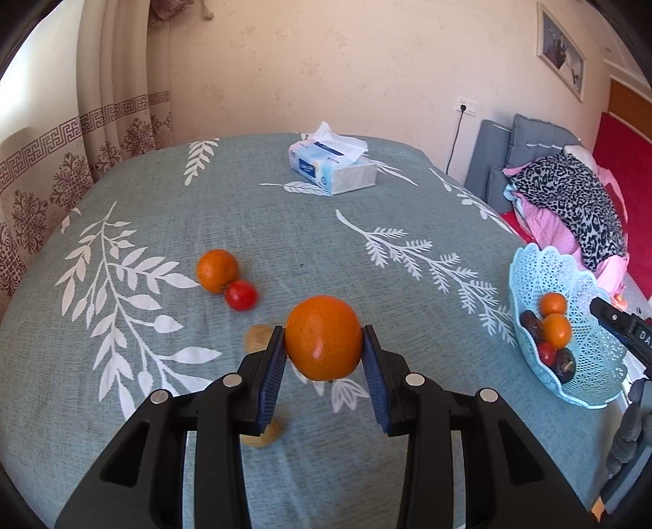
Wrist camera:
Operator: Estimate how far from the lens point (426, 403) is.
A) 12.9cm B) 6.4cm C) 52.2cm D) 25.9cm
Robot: B) 6.4cm
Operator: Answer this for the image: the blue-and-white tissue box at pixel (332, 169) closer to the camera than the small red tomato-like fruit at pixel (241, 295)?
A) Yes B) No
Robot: B) No
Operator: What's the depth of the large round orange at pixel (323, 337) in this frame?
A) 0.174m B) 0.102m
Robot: B) 0.102m
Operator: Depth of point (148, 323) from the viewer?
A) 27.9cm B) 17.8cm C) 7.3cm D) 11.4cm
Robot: B) 17.8cm
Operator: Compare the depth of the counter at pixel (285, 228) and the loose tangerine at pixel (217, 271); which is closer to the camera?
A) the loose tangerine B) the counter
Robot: A) the loose tangerine
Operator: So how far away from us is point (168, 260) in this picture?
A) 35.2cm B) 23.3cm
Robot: B) 23.3cm
